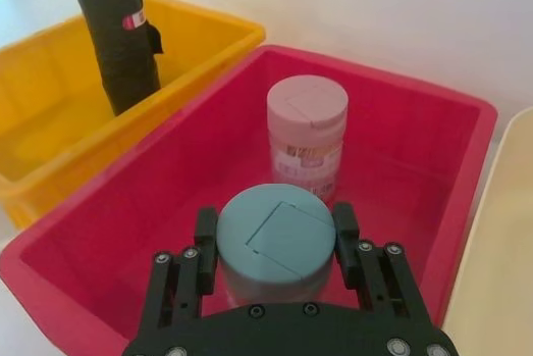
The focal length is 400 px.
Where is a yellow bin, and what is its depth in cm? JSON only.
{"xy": [28, 129], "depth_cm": 35.7}
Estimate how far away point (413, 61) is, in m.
0.350
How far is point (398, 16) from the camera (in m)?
0.338
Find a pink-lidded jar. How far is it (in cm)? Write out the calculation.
Position in the image: (306, 104)
Endpoints: (269, 133), (342, 140)
Size in the image = sqrt((342 - 269)^2 + (140 - 133)^2) = 73 px
Real size ≈ 4.4 cm
Distance from the camera = focal length * real size / size in the image = 400 * 4.4 / 73 = 24.1 cm
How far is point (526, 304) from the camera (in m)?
0.227
